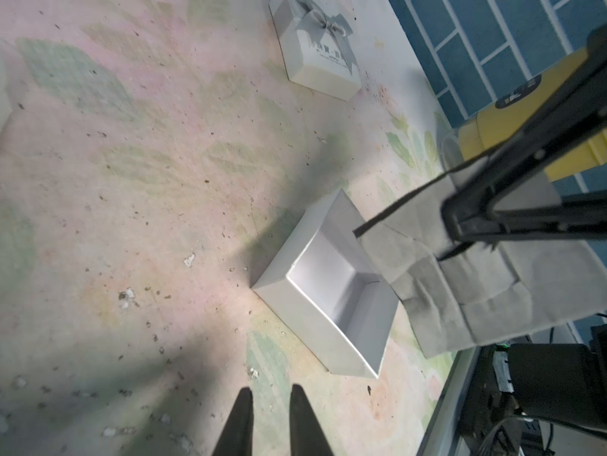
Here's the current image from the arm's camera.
the depth at the bow-topped lid seen at [317, 43]?
Answer: 21.6 cm.
Could you tell me how far apart the bow-topped lid seen at [317, 43] and point [177, 339] really are?
Answer: 22.4 cm.
Where along the depth axis is point [271, 199], counting from the camera?
Answer: 16.3 cm.
How far does the camera sit from point [139, 96]?
Answer: 12.7 cm.
Please determine whether point [212, 210] is closer to the camera than point [137, 240]. (yes/no)
Answer: No.
I need to know: is point [123, 311] over 4 cm from the camera? (yes/no)
Answer: Yes.
Let me check the distance from point [271, 199] to point [183, 303].
Answer: 8.0 cm.
How far into the scene is point [177, 339], counting from the camera?
Answer: 10.4 cm.
